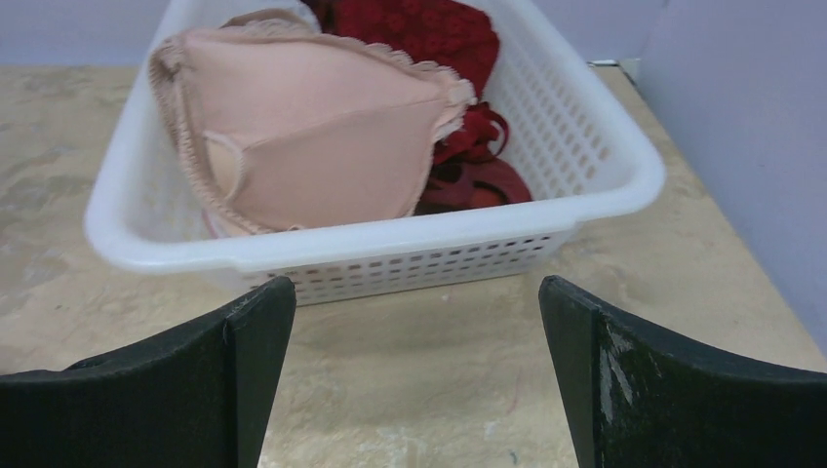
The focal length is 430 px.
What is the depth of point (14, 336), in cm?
24.5
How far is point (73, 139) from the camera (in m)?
0.360
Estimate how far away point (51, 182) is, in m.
0.326
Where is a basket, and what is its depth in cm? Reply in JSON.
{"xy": [581, 153], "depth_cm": 25.2}
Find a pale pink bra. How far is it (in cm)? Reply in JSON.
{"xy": [308, 117], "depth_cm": 20.5}
